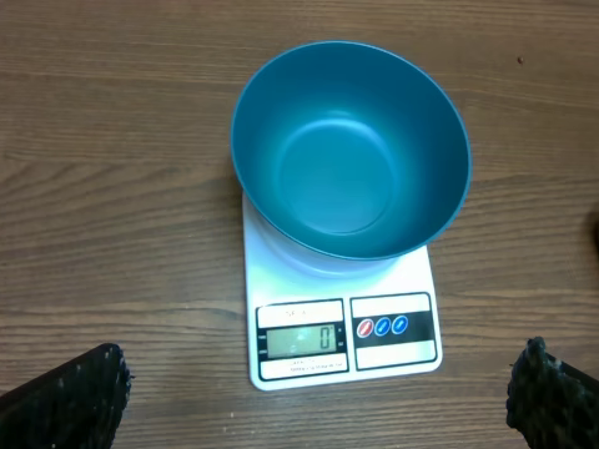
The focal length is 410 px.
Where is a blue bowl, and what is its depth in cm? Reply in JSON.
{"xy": [352, 144], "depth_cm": 34.0}
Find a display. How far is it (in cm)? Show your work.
Pixel: (305, 341)
Edges: (268, 344), (335, 337)
Size in pixels = sqrt((335 - 268)**2 + (344 - 337)**2) = 67 px
True size ~ 5.1 cm
Distance from the camera = focal length * true size / size in pixels = 410 * 5.1 / 67 = 31.2 cm
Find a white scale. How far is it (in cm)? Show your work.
Pixel: (343, 319)
Edges: (247, 293), (433, 286)
Size in pixels = sqrt((433 - 247)**2 + (293 - 286)**2) = 186 px
True size ~ 15.0 cm
Distance from the camera = focal length * true size / size in pixels = 410 * 15.0 / 186 = 33.1 cm
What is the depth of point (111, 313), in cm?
30.4
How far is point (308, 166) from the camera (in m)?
0.328
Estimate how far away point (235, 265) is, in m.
0.333
